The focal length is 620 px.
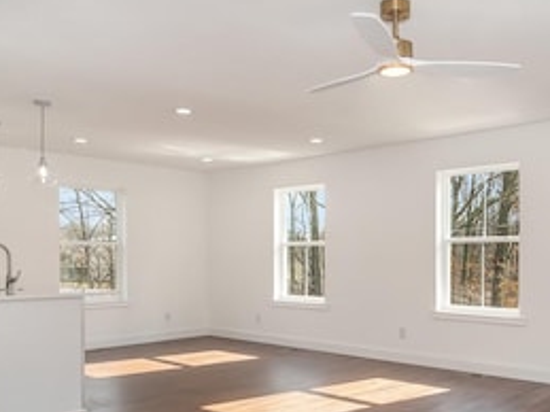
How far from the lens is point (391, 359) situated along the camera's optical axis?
22.8 feet

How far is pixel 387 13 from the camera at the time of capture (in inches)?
121

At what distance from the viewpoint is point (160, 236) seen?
8.91m

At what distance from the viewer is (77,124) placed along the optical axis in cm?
615

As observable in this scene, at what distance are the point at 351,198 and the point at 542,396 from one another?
3.31 m

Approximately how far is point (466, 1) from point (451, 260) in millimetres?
4021

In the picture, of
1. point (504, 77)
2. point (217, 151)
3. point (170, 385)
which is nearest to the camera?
point (504, 77)

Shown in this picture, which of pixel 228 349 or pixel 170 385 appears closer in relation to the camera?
pixel 170 385

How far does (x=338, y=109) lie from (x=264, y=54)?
1539 millimetres

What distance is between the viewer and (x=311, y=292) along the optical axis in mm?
8152

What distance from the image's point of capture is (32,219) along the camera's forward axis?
763 centimetres

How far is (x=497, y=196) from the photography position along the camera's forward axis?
625cm

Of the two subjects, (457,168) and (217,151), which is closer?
(457,168)

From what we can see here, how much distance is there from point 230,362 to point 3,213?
10.3 feet

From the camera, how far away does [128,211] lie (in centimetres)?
856

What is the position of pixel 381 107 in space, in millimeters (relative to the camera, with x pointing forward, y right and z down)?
(5287, 918, -822)

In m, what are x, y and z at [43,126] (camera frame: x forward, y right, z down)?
(6.26, -2.22, -0.75)

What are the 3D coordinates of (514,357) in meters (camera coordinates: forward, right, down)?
(5.86, 2.38, 1.50)

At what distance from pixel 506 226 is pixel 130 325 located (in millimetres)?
5088

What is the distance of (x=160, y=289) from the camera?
8830mm

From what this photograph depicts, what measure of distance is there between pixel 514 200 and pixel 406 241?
134 centimetres

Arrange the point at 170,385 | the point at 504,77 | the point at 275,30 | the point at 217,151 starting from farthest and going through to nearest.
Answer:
the point at 217,151 > the point at 170,385 > the point at 504,77 > the point at 275,30

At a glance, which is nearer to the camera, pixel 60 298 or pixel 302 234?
pixel 60 298
